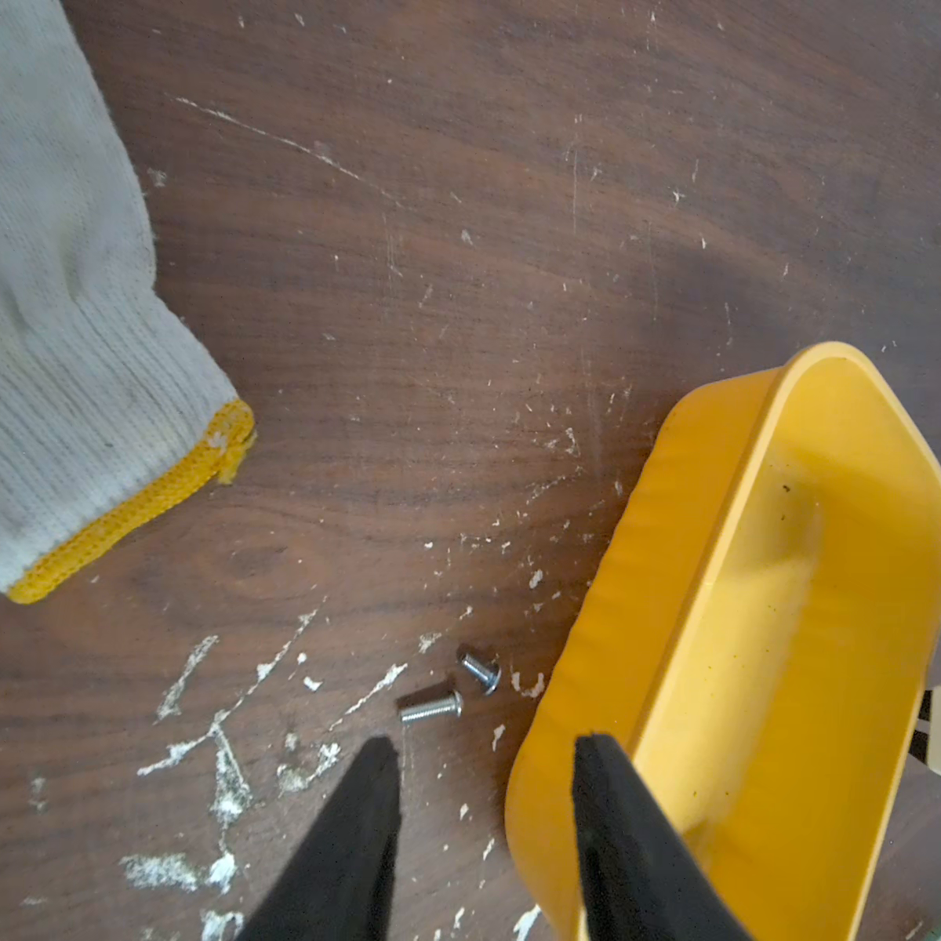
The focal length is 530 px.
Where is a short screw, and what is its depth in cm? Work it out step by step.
Position in the image: (451, 703)
Opposite edges: (400, 720), (462, 700)
Apparent span = √((462 - 400)² + (720 - 700)²) = 65 px
Real span ≈ 2.4 cm
Distance from the camera = focal length · real span / apparent span = 530 · 2.4 / 65 = 19.6 cm
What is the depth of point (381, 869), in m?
0.080
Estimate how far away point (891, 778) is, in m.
0.228
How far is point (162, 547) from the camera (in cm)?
15.5
